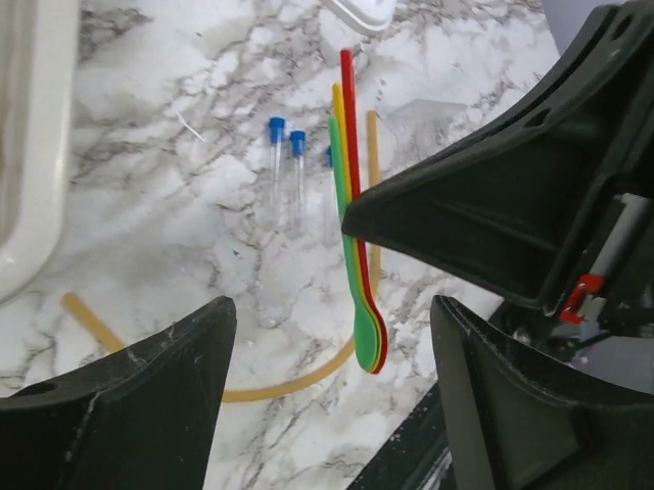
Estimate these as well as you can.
farther from lens, point column 432, row 90 or point column 112, row 236: point column 432, row 90
point column 432, row 90 to point column 112, row 236 straight line: 0.343 metres
point column 271, row 324 camera range: 0.334 metres
point column 279, row 469 depth beyond point column 539, row 458: 0.262 metres
point column 407, row 71 range from camera: 0.444 metres
point column 0, row 110 depth: 0.255 metres
